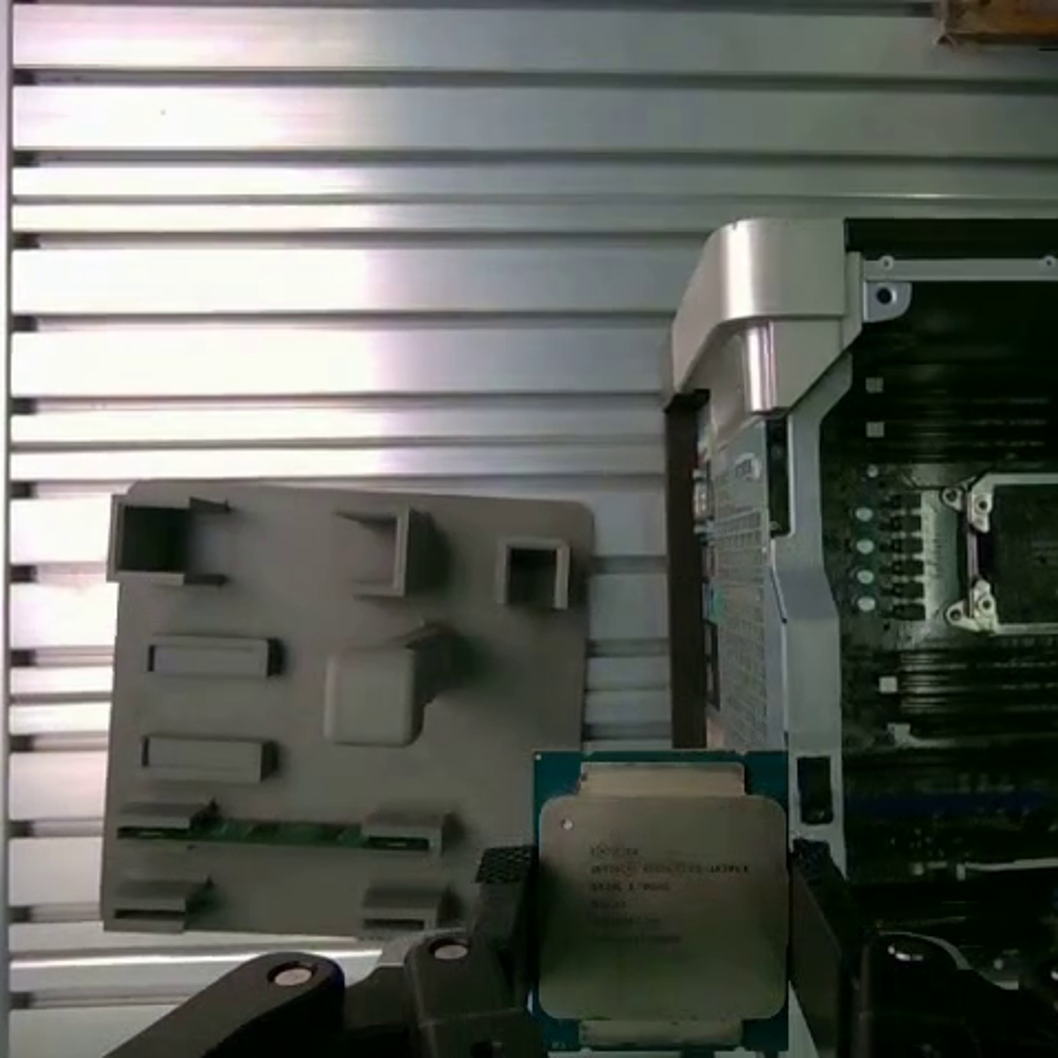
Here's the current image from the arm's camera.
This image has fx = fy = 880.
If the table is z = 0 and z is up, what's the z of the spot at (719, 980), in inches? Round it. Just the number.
11
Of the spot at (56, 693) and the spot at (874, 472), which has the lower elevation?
spot at (56, 693)
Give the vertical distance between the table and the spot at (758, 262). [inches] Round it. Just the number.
7
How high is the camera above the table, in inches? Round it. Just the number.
17
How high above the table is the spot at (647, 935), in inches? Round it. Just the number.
11
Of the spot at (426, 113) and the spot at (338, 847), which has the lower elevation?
spot at (426, 113)
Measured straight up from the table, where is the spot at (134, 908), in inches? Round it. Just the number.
1
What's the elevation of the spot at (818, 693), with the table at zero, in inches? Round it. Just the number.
7
